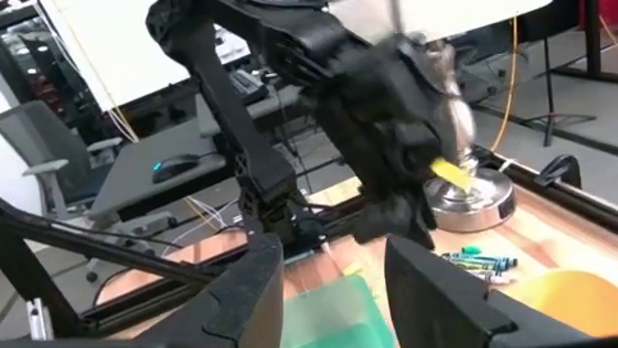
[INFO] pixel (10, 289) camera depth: 292.0 centimetres
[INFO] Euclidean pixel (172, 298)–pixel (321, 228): 26.1 centimetres
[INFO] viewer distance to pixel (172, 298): 64.4 centimetres
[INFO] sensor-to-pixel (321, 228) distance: 67.0 centimetres
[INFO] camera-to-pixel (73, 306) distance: 67.2 centimetres
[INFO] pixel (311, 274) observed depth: 60.6 centimetres
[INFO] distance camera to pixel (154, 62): 294.4 centimetres
